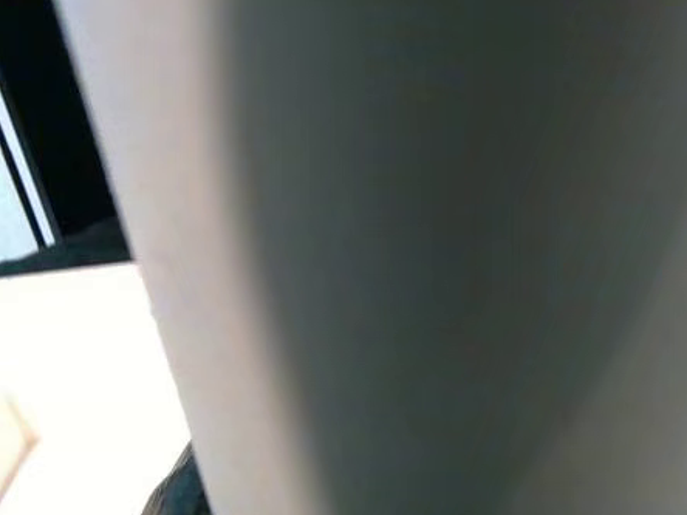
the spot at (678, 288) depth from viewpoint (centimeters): 4.8
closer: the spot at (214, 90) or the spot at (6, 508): spot at (214, 90)
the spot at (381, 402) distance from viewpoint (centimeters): 4.8
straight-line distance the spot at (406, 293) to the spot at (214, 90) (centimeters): 1.9
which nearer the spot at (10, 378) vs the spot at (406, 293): spot at (406, 293)
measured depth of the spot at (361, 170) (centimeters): 4.2
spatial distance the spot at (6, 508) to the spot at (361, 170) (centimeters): 22.9
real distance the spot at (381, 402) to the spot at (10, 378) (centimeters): 25.7
